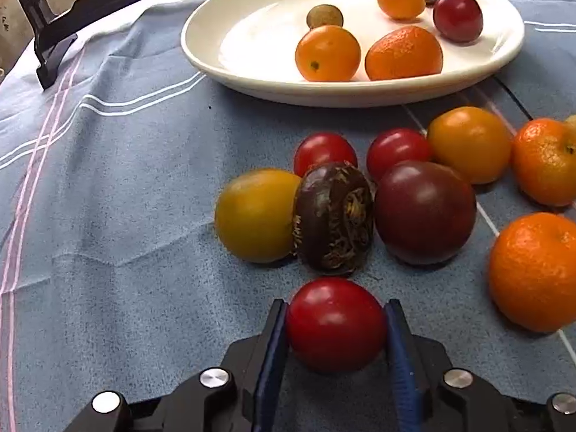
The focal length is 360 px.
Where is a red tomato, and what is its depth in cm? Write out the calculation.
Location: (334, 321)
Edges: (286, 325), (386, 325)
Size in the image = 386 − 286 = 100 px
Real size ≈ 3.1 cm
Distance = focal length × real size / size in the image = 360 × 3.1 / 100 = 11.2 cm
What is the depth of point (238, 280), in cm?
14.4
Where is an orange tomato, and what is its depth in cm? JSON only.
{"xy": [328, 51], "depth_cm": 18.4}
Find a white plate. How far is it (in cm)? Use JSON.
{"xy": [240, 38], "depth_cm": 25.5}
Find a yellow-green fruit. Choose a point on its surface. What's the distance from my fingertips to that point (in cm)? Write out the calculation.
Where the fingertips would meet: pixel (333, 315), depth ≈ 13.1 cm
Yellow-green fruit: pixel (256, 202), depth ≈ 13.0 cm
Forward = object depth − fingertip depth = 13.0 − 13.1 = -0.1 cm
Right of the fingertips ≈ -2.8 cm
Down from the fingertips ≈ -4.2 cm
Straight-line distance = √(forward² + right² + down²) = √((-0.1)² + (-2.8)² + (-4.2)²) = 5.0 cm
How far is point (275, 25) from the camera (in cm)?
26.8
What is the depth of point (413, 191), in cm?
12.5
